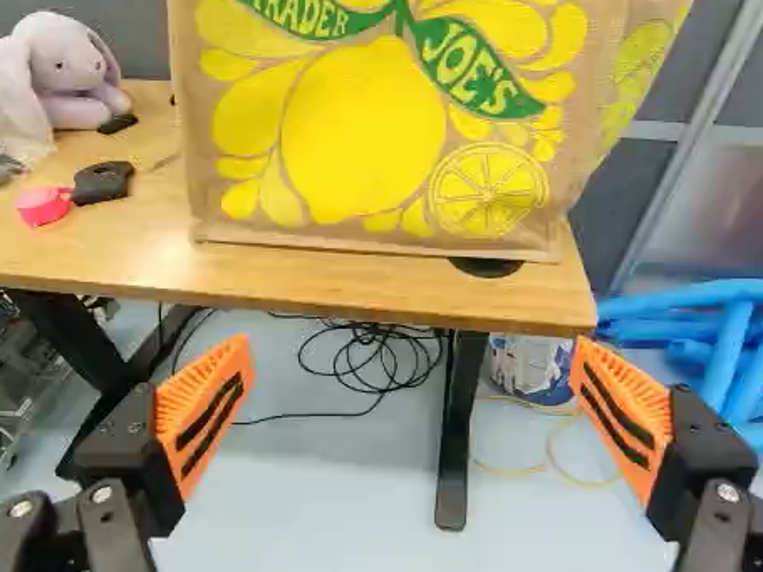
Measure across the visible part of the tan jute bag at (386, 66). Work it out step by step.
Physical size ≈ 43.6 cm
Edges: (169, 42), (644, 95)
Apparent size = sqrt((644 - 169)^2 + (95 - 42)^2) = 478 px
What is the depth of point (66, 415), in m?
1.038
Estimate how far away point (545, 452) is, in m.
0.987
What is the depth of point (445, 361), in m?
1.187
